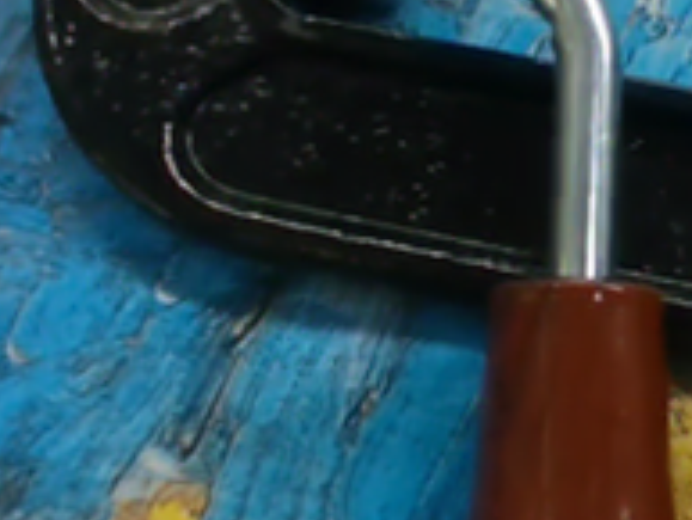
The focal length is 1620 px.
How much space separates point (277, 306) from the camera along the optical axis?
0.31m

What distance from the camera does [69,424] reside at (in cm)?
30.4

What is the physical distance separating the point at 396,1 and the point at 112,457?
10.3cm

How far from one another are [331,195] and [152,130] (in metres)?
0.04

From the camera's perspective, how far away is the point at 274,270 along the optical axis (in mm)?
312

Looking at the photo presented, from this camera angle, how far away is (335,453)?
11.82 inches

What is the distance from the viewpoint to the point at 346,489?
29.8cm

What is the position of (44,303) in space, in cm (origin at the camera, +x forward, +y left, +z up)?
(31.1, 5.4, -0.8)

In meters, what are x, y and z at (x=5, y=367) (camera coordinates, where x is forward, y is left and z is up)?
(0.308, 0.060, -0.020)

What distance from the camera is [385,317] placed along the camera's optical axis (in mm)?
307

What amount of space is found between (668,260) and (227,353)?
3.29 inches

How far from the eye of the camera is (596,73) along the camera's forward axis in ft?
0.83

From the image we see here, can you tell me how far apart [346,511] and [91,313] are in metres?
0.06

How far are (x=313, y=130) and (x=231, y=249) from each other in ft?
0.09

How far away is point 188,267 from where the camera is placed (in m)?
0.31

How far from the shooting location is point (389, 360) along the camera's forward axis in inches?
11.99

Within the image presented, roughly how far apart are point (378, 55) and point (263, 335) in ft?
0.18

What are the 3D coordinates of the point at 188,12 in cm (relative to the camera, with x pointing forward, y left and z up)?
(31.4, 2.9, 4.6)
